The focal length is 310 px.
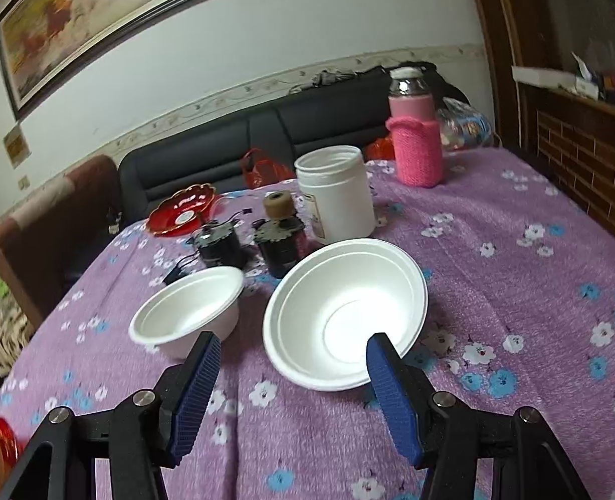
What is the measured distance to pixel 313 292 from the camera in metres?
0.28

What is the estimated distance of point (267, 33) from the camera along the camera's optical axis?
127.0 centimetres

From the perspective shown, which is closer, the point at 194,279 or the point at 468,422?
the point at 468,422

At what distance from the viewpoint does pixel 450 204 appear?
389 mm

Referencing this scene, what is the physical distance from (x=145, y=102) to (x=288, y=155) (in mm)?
931

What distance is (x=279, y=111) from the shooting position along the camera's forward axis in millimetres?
1317

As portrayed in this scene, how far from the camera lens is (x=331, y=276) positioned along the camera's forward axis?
28.1cm

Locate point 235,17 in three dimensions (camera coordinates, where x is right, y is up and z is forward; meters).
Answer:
(-0.345, 1.187, 1.207)

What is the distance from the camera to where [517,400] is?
0.17 meters

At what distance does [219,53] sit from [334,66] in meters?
0.59

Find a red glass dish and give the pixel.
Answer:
(182, 212)

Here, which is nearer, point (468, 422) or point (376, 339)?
point (468, 422)

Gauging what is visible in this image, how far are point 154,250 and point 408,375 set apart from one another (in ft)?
1.74

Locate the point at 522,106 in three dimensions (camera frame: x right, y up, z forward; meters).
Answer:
(0.933, 0.622, 0.984)

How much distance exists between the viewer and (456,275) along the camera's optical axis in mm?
285

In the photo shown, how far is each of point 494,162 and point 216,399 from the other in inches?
21.60

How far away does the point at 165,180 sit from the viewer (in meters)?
1.42

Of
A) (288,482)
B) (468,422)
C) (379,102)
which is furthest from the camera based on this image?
(379,102)
